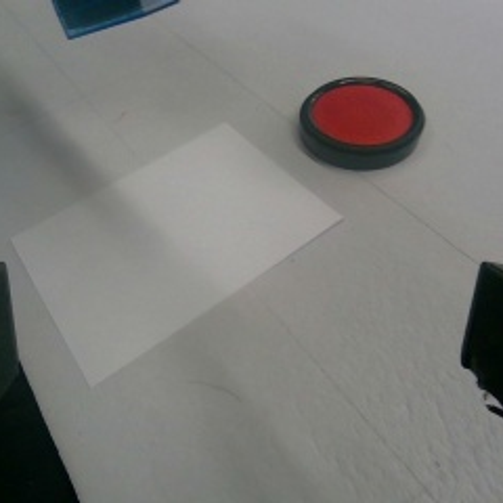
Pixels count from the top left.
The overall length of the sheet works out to 0.146 m.
